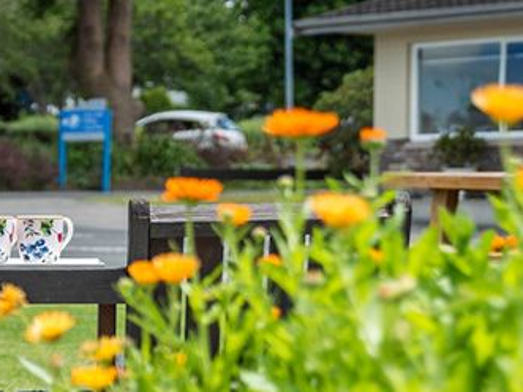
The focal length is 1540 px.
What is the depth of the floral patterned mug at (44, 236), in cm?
400.4
